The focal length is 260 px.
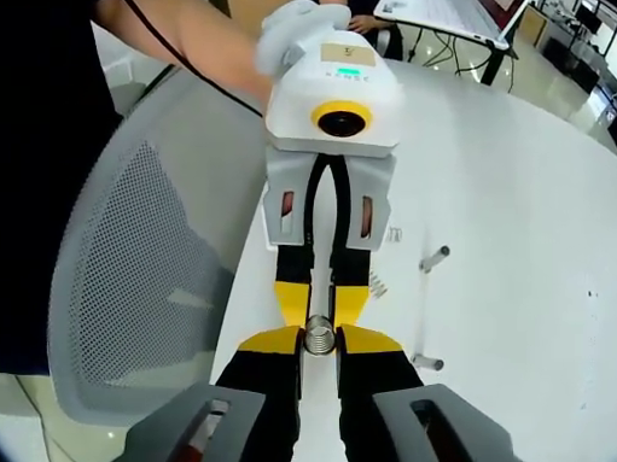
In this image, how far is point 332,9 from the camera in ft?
0.320

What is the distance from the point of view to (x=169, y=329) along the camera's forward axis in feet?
0.788

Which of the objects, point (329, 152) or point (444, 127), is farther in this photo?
point (444, 127)

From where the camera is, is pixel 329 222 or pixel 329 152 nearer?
pixel 329 152

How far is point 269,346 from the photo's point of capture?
0.090 m

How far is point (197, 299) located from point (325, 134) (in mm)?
243

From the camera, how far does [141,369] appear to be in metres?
0.195

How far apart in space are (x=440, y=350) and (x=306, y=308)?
0.197 m

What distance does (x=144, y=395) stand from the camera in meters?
0.178

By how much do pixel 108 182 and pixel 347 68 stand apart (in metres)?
0.224

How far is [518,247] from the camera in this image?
278mm

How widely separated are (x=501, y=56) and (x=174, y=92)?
750 mm

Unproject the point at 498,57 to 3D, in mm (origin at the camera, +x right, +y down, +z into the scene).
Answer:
(507, -453, 416)

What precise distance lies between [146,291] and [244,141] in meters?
0.225

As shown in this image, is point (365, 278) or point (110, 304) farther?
point (110, 304)

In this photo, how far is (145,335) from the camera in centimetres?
21.1

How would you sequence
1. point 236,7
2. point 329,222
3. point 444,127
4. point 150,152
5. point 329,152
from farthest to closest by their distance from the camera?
1. point 236,7
2. point 444,127
3. point 329,222
4. point 150,152
5. point 329,152

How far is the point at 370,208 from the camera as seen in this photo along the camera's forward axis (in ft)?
0.499

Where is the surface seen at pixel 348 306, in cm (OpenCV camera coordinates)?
(2.4, 4.6, 14.8)

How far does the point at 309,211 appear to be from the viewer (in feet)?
0.514

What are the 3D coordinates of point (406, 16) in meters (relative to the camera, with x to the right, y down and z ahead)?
(0.176, -0.383, 0.312)

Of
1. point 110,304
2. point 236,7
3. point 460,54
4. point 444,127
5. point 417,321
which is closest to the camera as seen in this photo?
point 110,304

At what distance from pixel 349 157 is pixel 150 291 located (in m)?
0.229
